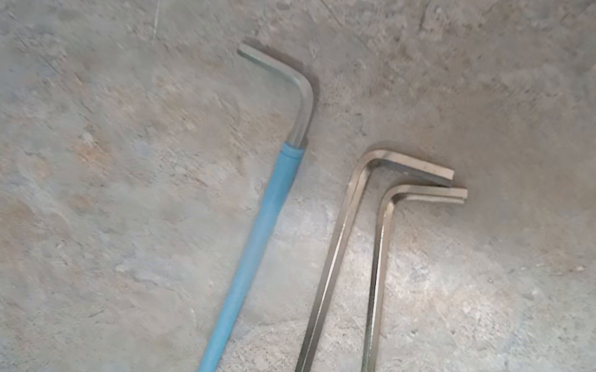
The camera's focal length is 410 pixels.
Work out how far the point at x=138, y=305 is from the camera's viewpoint. In millimetres, please. Roughly is fine. Answer: About 179 mm
Estimate the distance between the camera and the point at x=75, y=325. In millimetres, please. Roughly is fine. Answer: About 191 mm
Say whether the point at x=268, y=269 sits closer to the lens than the point at x=404, y=117 does. Write 1 for yes and 0 for no. Answer: 0
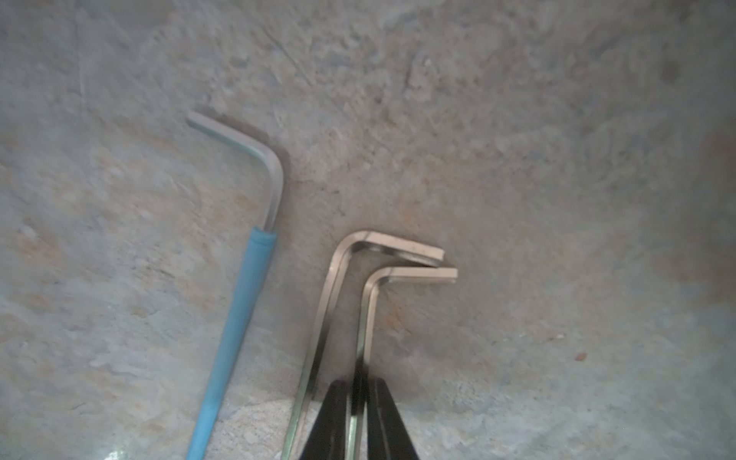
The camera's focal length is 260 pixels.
Work out how far the point at x=73, y=314 is from the camera's viewpoint. In millimetres, please. Roughly is fine. Answer: About 87 mm
Estimate the distance between the camera and the point at x=270, y=436. In millimetres, please. Roughly is fine. Answer: About 103 mm
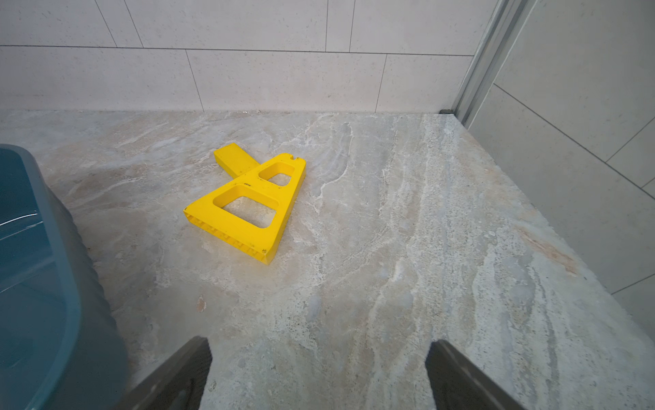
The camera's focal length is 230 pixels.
Work out how far the point at x=370, y=86 is from the camera's viewpoint. In millimetres, please. Roughly is fine. Answer: About 383 mm
Estimate the distance between the camera and the point at x=455, y=361. In millimetres, please. Roughly is fine. Answer: About 78 mm
